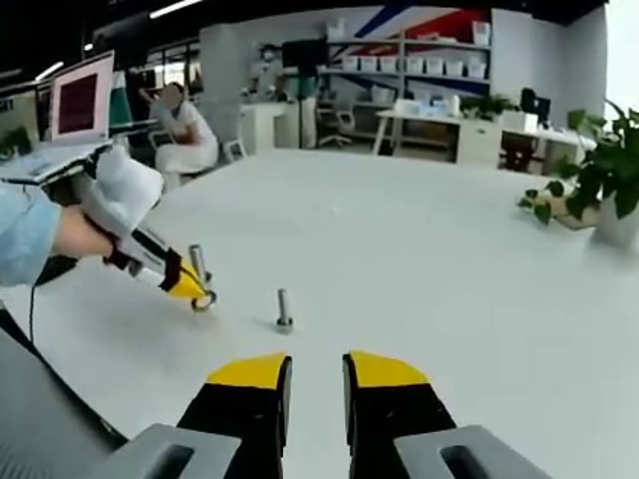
1. Would the spot at (x=528, y=151) be more than 8 meters from the camera in this shot?
[1] No
[2] Yes
[1] No
2. How far off is the spot at (x=476, y=286) from whoever took this picture?
[1] 0.24 meters
[2] 0.46 meters
[2] 0.46 meters
3. Report the point-to-point distance between the spot at (x=486, y=82) and the spot at (x=72, y=312).
[1] 3.34 meters
[2] 5.51 meters
[2] 5.51 meters
4. camera distance: the spot at (x=340, y=44) less than the spot at (x=419, y=201)?
[1] Yes
[2] No
[2] No
5. What's the distance to the spot at (x=486, y=82) from the camera position?
[1] 2.36 meters
[2] 13.26 meters
[3] 7.46 meters
[4] 4.20 meters
[4] 4.20 meters
